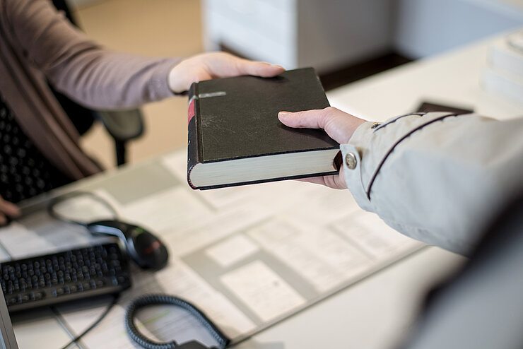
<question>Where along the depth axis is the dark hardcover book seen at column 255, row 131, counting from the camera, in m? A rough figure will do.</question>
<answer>1.04 meters, roughly.</answer>
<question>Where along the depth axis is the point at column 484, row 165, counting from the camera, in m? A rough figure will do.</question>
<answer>0.83 meters, roughly.</answer>
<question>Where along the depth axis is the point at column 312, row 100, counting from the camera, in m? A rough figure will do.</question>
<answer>1.10 meters, roughly.</answer>
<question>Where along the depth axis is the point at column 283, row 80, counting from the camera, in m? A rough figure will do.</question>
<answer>1.16 meters, roughly.</answer>
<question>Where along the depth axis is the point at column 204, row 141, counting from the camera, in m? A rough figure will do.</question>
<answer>1.02 meters, roughly.</answer>
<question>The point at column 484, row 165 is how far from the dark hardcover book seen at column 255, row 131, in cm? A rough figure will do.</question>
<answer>31 centimeters or so.</answer>
